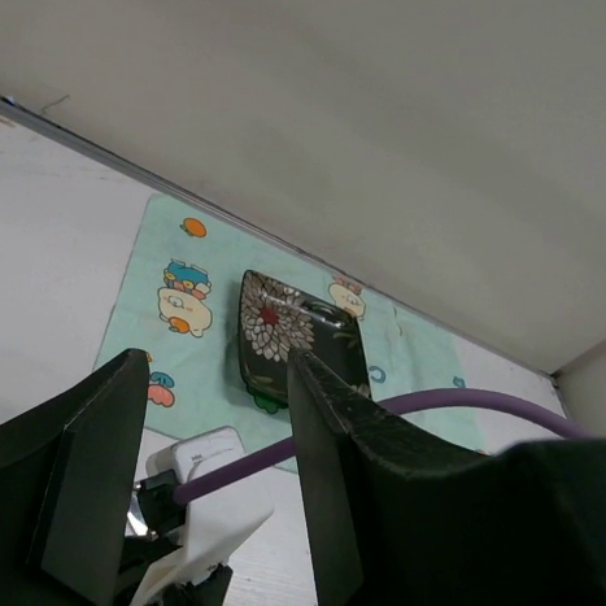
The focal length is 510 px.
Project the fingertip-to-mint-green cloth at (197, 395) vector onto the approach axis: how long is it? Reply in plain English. 183 mm from the fingertips.
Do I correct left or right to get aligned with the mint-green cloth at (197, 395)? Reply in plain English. Confirmed: left.
